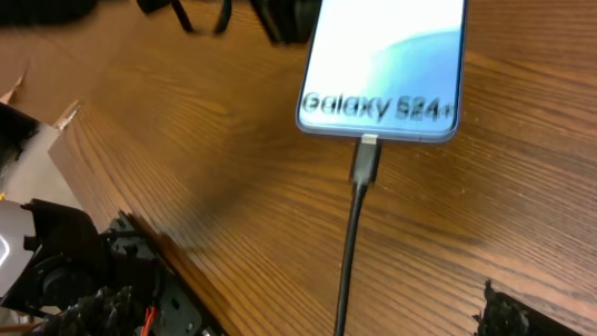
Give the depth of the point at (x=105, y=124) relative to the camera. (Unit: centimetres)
~70.3cm
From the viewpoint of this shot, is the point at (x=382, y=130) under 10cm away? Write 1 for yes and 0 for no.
0
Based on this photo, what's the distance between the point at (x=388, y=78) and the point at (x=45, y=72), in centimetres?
~85.0cm
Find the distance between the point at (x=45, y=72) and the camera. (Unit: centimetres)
~77.4cm
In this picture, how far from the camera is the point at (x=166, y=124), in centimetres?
~58.8cm
